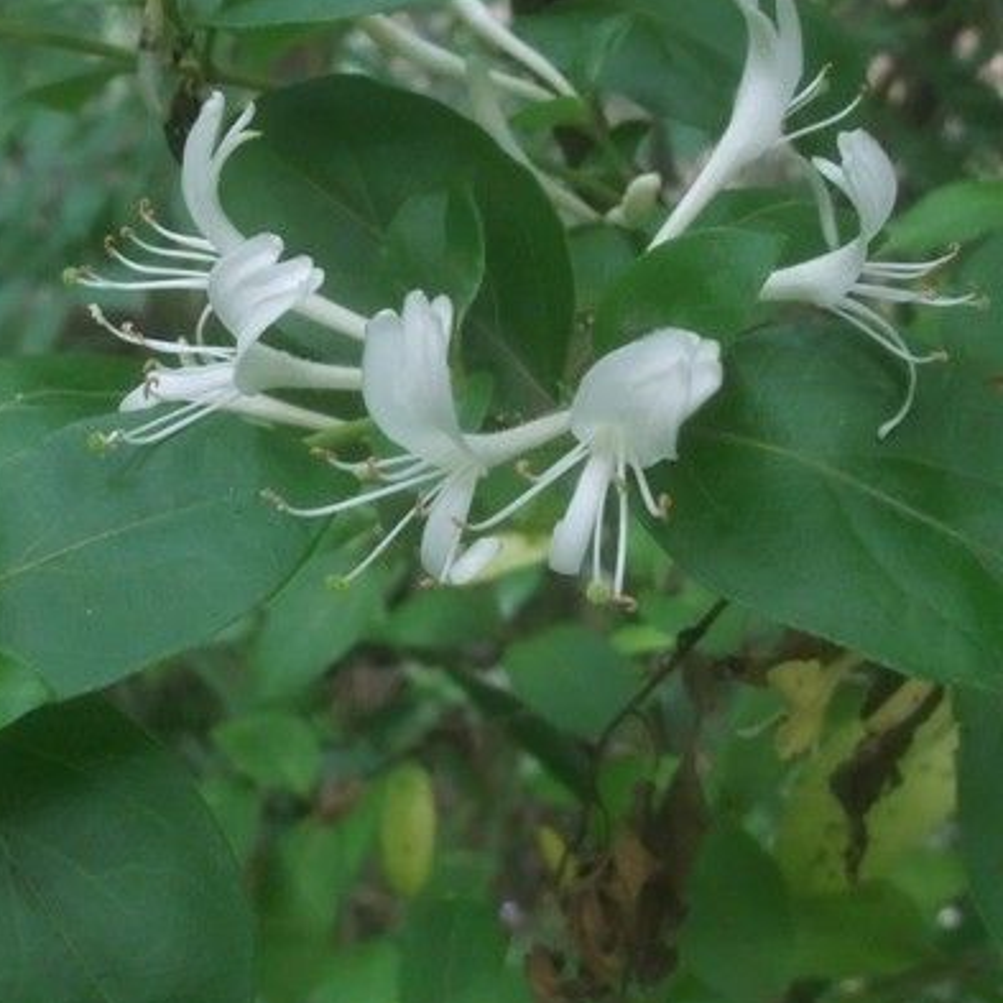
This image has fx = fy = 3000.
Q: How wide does the curved petal at [414, 381] measure, in millimetres? Tell me briefly.
A: The curved petal at [414, 381] is roughly 7 millimeters across.
Q: longest dimension the flower cluster at [424, 325]
(Unit: millimetres) Tell me briefly.
A: Lengthwise, the flower cluster at [424, 325] comes in at around 73 millimeters.
Q: So how far away from us is the flower cluster at [424, 325] in this picture, in millimetres? Tell me briefly.
A: From the lens, the flower cluster at [424, 325] is about 249 millimeters away.
